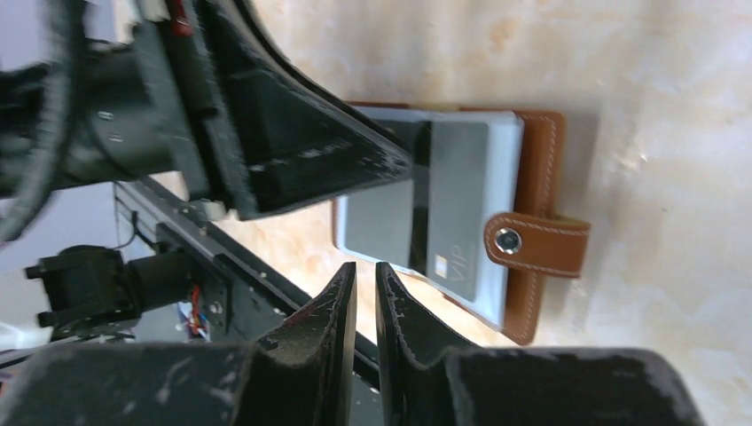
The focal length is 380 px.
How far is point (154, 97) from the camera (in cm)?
14.8
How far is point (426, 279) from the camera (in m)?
0.219
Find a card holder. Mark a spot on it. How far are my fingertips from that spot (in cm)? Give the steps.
Where the fingertips would meet: pixel (366, 268), depth ≈ 14.9 cm
Card holder: pixel (534, 239), depth ≈ 15.1 cm
Forward = object depth - fingertip depth = 15.1 - 14.9 = 0.2 cm
Right of the fingertips ≈ 6.7 cm
Down from the fingertips ≈ -1.1 cm
Distance = √(forward² + right² + down²) = √(0.2² + 6.7² + (-1.1)²) = 6.8 cm
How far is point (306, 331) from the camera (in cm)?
8.1
